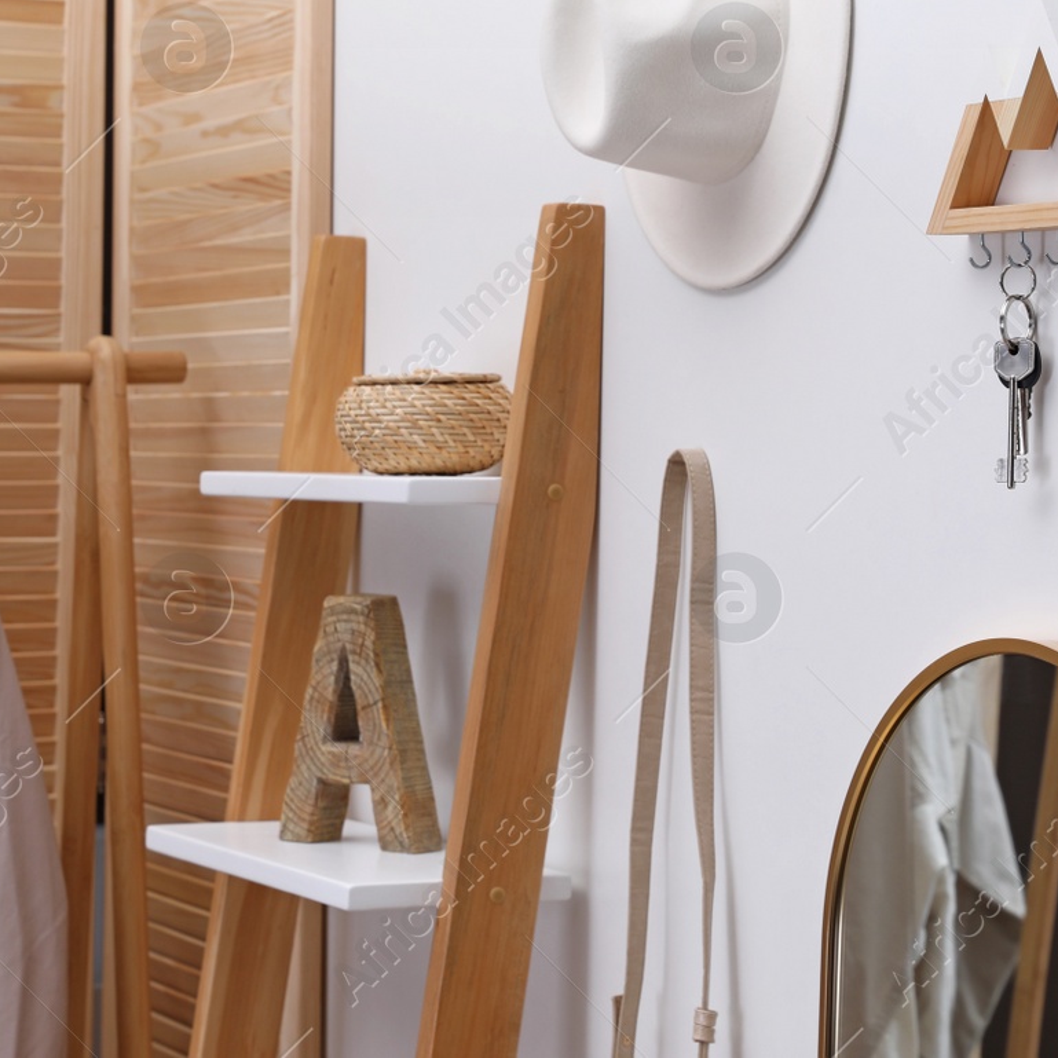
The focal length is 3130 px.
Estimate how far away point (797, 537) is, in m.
2.29
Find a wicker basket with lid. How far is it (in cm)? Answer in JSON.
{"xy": [424, 423], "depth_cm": 253.9}
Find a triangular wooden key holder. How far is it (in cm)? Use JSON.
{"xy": [1038, 125], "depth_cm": 205.6}
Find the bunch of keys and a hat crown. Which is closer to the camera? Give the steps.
Bunch of keys: at (1016, 376), depth ~ 207.2 cm
Hat crown: at (670, 29), depth ~ 228.8 cm
Compare the depths: 207.2 < 228.8
Closer: bunch of keys
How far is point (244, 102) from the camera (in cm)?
298.3
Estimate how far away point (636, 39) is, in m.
2.29
